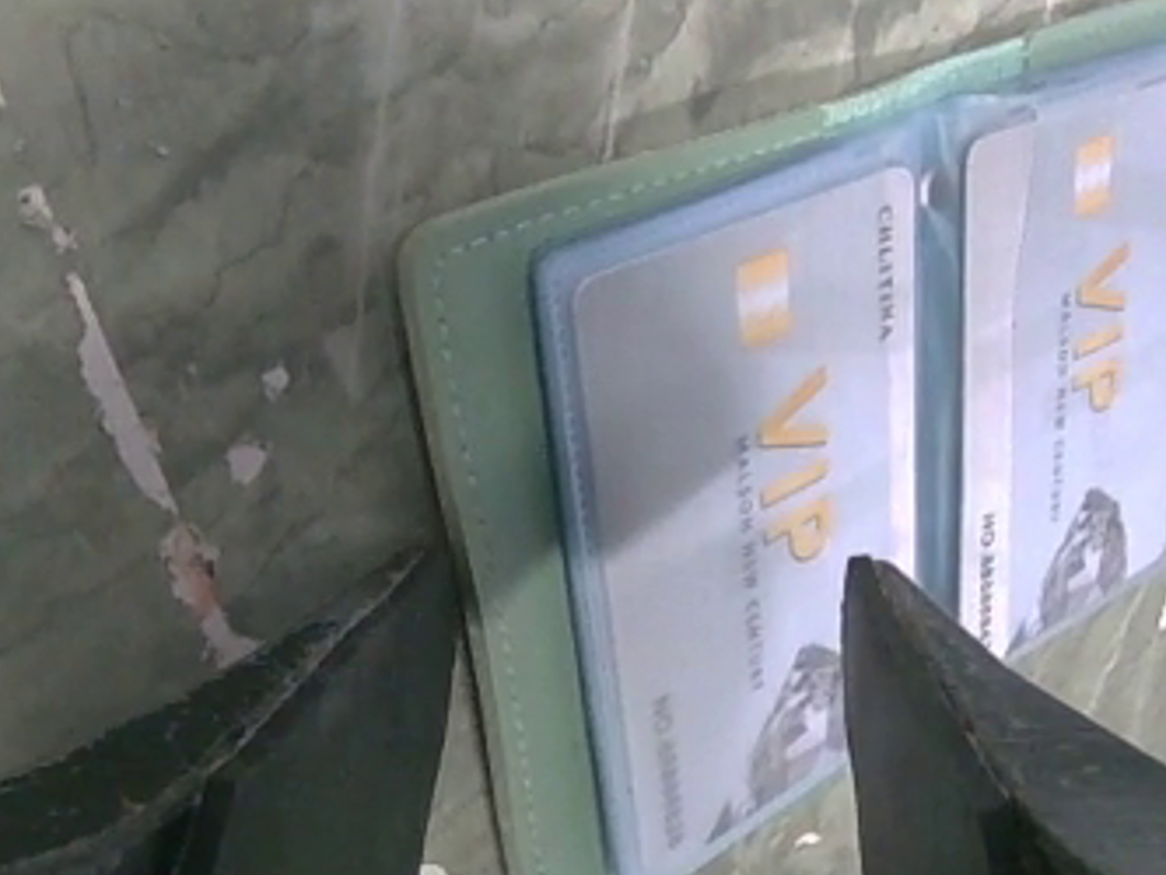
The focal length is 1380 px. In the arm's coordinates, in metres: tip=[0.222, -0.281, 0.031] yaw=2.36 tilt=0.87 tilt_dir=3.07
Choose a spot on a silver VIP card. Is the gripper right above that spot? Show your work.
Silver VIP card: at (730, 337)
Going straight down, the gripper lands at: (621, 551)
Gap right in the image ≈ 0.016 m
Gap up in the image ≈ 0.023 m
Image right, in the arm's axes = (cos(yaw), sin(yaw)) = (cos(2.36), sin(2.36)) = (-0.710, 0.704)
Image up, in the arm's axes = (-sin(yaw), cos(yaw)) = (-0.704, -0.710)
Move = gap right * image right + gap up * image up = 0.016 * (-0.710, 0.704) + 0.023 * (-0.704, -0.710) = (-0.028, -0.005) m
New position = tip + move = (0.222, -0.281) + (-0.028, -0.005) = (0.194, -0.286) m
Length of the move = sqrt((-0.028)^2 + (-0.005)^2) = 0.028 m
Lined up (within 0.02 m)? 0.028 >= 0.02, so no
